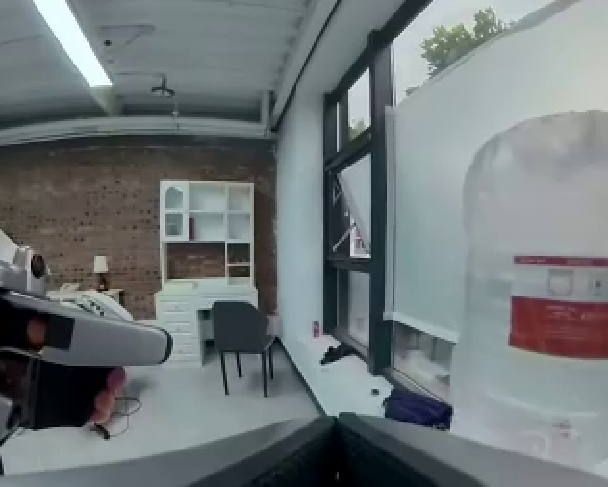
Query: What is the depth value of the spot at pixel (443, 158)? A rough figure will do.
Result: 121 cm
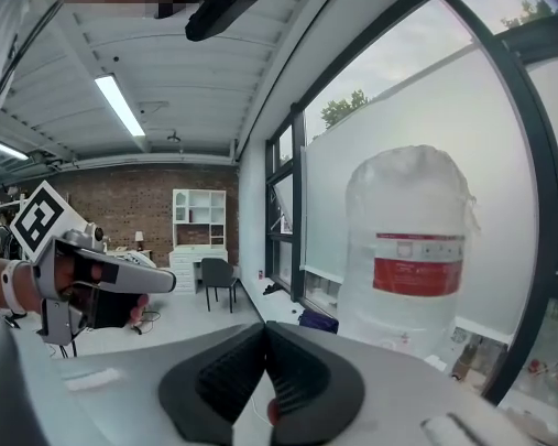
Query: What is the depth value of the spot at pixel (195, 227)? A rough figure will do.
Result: 301 cm
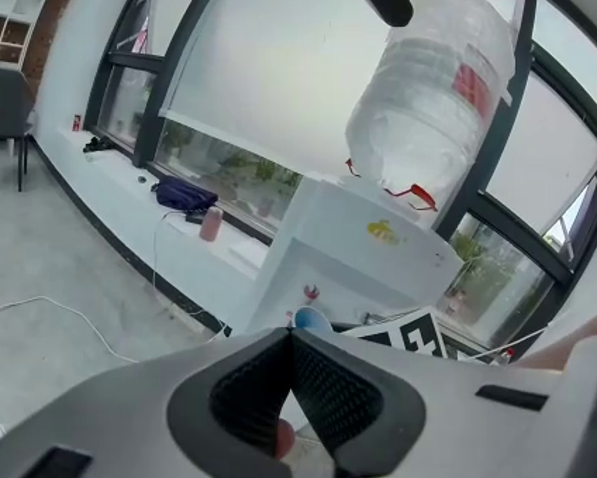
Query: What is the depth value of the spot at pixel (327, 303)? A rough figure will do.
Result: 38 cm
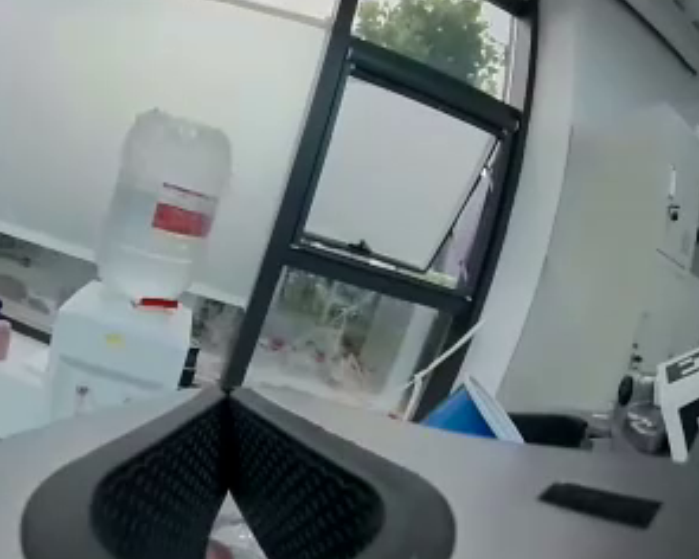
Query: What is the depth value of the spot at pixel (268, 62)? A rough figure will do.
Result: 121 cm
